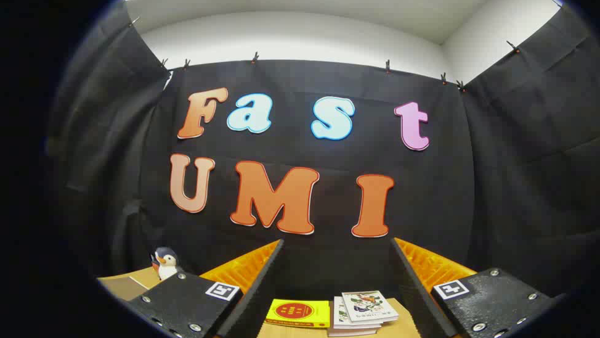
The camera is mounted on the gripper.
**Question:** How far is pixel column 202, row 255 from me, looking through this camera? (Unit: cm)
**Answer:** About 83.4 cm from the camera.

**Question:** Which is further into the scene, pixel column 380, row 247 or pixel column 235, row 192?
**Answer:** That would be pixel column 235, row 192.

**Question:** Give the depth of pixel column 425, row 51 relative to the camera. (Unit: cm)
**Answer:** 149.3 cm from the camera.

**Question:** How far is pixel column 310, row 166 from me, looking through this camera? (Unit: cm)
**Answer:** Around 87.8 cm.

